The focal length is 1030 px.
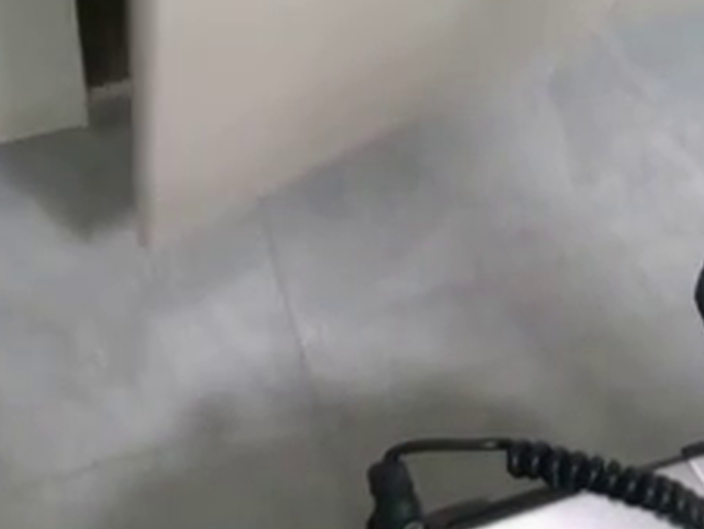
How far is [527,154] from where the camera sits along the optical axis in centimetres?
83.8

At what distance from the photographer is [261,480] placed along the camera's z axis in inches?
28.93

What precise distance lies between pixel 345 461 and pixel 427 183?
226 millimetres

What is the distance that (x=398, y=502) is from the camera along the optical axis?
56.0 centimetres

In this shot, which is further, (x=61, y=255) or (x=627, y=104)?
(x=627, y=104)

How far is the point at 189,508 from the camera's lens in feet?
2.356

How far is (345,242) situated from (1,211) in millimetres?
257

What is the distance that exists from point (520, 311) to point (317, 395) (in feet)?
0.578

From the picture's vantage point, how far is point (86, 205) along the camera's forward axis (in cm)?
74.0

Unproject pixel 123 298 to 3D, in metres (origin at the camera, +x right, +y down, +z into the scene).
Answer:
(-0.169, 0.025, 0.736)

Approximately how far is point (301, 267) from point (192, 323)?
0.093 metres

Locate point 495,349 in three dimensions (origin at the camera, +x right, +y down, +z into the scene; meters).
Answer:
(0.108, 0.066, 0.798)

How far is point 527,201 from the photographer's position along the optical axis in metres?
0.831

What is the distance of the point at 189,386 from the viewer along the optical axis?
73.7 centimetres

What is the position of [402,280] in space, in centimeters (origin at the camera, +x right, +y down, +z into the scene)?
(3.6, 1.2, 79.0)

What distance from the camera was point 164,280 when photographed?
746 mm

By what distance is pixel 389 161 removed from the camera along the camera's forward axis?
0.805 metres

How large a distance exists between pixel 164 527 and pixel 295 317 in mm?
182

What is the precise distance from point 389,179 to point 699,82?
0.291m
